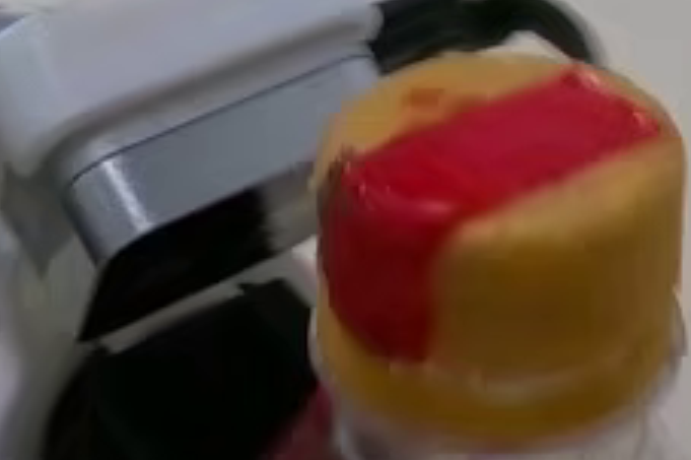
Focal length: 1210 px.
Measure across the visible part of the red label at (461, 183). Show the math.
Real span ≈ 2.7 cm
Edges: (332, 306), (579, 71)
Apparent span = √((579 - 332)² + (306 - 71)²) = 341 px
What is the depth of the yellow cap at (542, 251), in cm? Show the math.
Real span ≈ 2.7 cm
Edges: (321, 251), (680, 251)
Apparent span = 680 - 321 = 359 px
Distance = focal length × real span / apparent span = 1210 × 2.7 / 359 = 9.1 cm
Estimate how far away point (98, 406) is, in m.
0.174
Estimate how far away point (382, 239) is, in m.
0.087
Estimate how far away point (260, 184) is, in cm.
13.8
